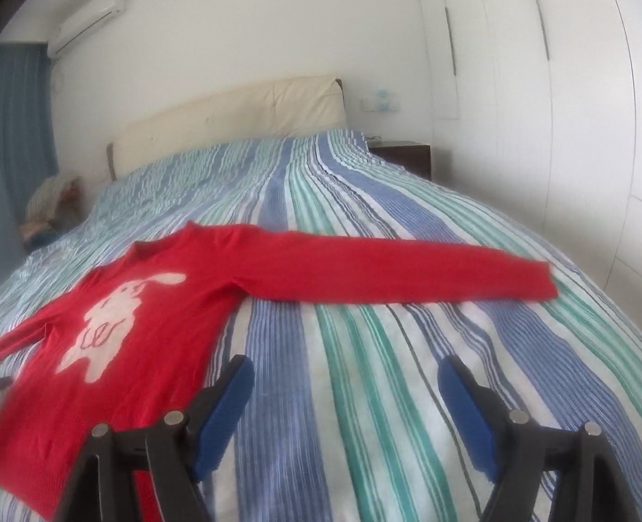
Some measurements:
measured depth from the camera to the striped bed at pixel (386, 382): 6.8 inches
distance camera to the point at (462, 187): 61.1 inches
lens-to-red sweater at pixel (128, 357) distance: 8.5 inches
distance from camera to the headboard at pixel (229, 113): 59.0 inches
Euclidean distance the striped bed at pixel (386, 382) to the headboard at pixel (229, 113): 69.1 inches
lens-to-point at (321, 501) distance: 4.3 inches
